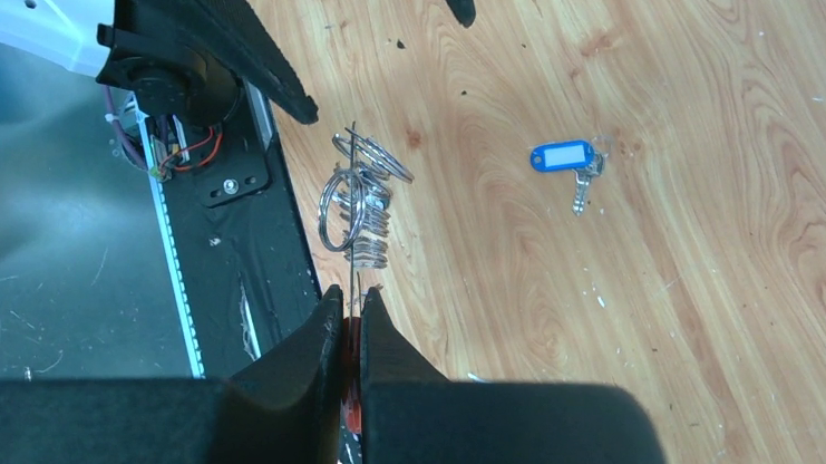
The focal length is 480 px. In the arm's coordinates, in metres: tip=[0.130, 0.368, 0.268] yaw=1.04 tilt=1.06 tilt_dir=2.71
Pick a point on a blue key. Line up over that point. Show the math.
Blue key: at (567, 155)
Spot straight below the gripper: (423, 312)
Gap right in the picture: about 0.118 m
Gap up in the picture: about 0.123 m
Picture right, in the arm's axes = (cos(yaw), sin(yaw)) = (cos(1.04), sin(1.04)) = (0.506, 0.862)
Picture up, in the arm's axes = (-sin(yaw), cos(yaw)) = (-0.862, 0.506)
Move = gap right * picture right + gap up * picture up = 0.118 * (0.506, 0.862) + 0.123 * (-0.862, 0.506) = (-0.046, 0.164) m
Goal = tip + move = (0.130, 0.368) + (-0.046, 0.164) = (0.084, 0.532) m
Length of the move = sqrt((-0.046)^2 + 0.164^2) = 0.170 m
Lined up to begin with (within 0.02 m)? 0.170 >= 0.02, so no
